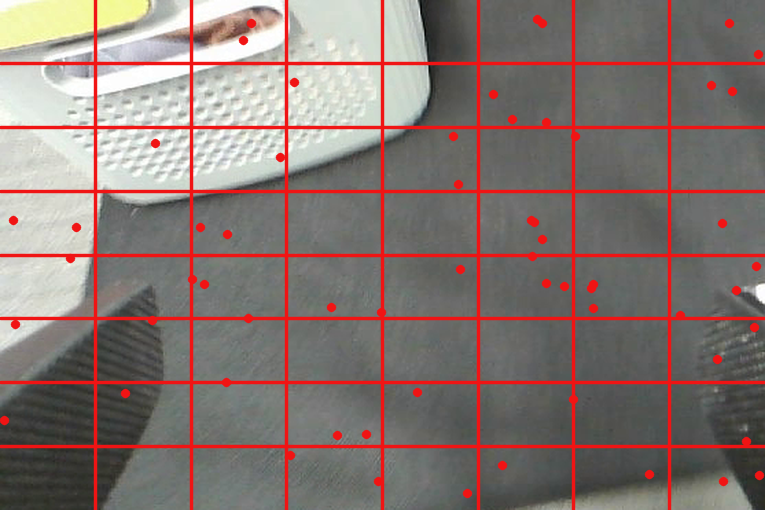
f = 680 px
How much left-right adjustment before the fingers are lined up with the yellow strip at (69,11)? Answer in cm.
left 15.7 centimeters
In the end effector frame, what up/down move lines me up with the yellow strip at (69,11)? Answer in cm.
up 2.6 centimeters
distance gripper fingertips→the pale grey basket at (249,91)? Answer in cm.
28.6 centimeters
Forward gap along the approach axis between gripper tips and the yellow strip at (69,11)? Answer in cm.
20.2 centimeters
